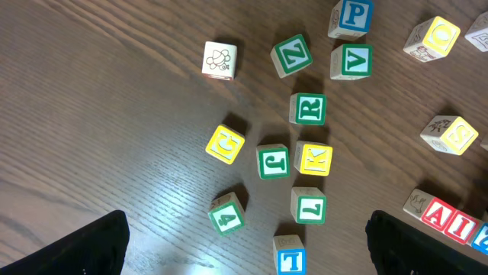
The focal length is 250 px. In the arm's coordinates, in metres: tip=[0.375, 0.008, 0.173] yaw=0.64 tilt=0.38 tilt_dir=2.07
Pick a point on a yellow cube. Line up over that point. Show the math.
Yellow cube: pixel (226, 142)
Going straight down, the gripper lands at: (236, 159)
Offset right in the picture: about -0.011 m
Offset up in the picture: about 0.017 m
Picture right, in the arm's axes = (cos(yaw), sin(yaw)) = (cos(0.64), sin(0.64)) = (0.802, 0.597)
Picture up, in the arm's axes = (-sin(yaw), cos(yaw)) = (-0.597, 0.802)
Move = offset right * picture right + offset up * picture up = -0.011 * (0.802, 0.597) + 0.017 * (-0.597, 0.802) = (-0.019, 0.007) m
Target = tip + move = (0.375, 0.008) + (-0.019, 0.007) = (0.356, 0.015) m
Distance to move = sqrt((-0.019)^2 + 0.007^2) = 0.02025 m
Already lined up (within 0.02 m)? 0.02025 >= 0.02, so no
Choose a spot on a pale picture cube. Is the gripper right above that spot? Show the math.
Pale picture cube: pixel (450, 134)
Going straight down, the gripper lands at: (236, 159)
Offset right in the picture: about 0.218 m
Offset up in the picture: about 0.028 m
Picture right, in the arm's axes = (cos(yaw), sin(yaw)) = (cos(0.64), sin(0.64)) = (0.802, 0.597)
Picture up, in the arm's axes = (-sin(yaw), cos(yaw)) = (-0.597, 0.802)
Move = offset right * picture right + offset up * picture up = 0.218 * (0.802, 0.597) + 0.028 * (-0.597, 0.802) = (0.158, 0.153) m
Target = tip + move = (0.375, 0.008) + (0.158, 0.153) = (0.533, 0.161) m
Distance to move = sqrt(0.158^2 + 0.153^2) = 0.220 m
Lined up (within 0.02 m)? 0.220 >= 0.02, so no
